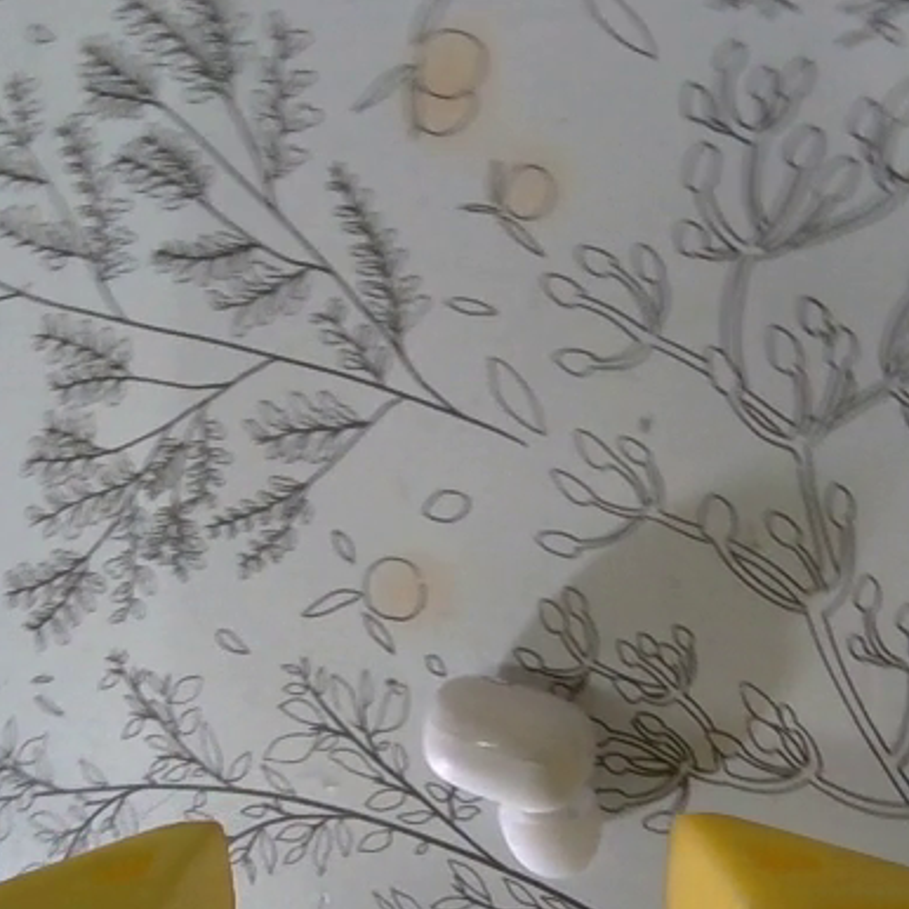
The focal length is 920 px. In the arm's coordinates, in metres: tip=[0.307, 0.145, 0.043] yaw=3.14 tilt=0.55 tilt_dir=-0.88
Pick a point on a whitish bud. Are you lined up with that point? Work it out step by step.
Whitish bud: at (507, 747)
Spot straight below the gripper: (506, 802)
Error right in the image ~ 0.000 m
Error up in the image ~ 0.006 m
Image right, in the arm's axes = (cos(yaw), sin(yaw)) = (cos(3.14), sin(3.14)) = (-1.000, 0.002)
Image up, in the arm's axes = (-sin(yaw), cos(yaw)) = (-0.002, -1.000)
Move = error right * image right + error up * image up = 0.000 * (-1.000, 0.002) + 0.006 * (-0.002, -1.000) = (0.000, -0.006) m
New position = tip + move = (0.307, 0.145) + (0.000, -0.006) = (0.307, 0.139) m
Length of the move = sqrt(0.000**2 + (-0.006)**2) = 0.006 m
Lined up (within 0.02 m)? 0.006 < 0.02, so yes
